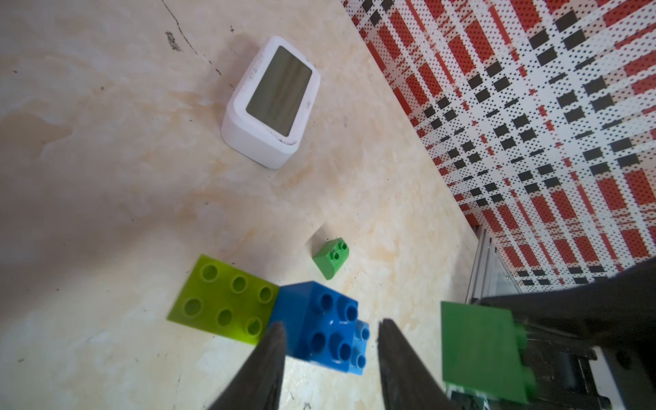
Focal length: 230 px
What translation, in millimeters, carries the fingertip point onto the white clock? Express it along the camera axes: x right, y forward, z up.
(-63, 142, 143)
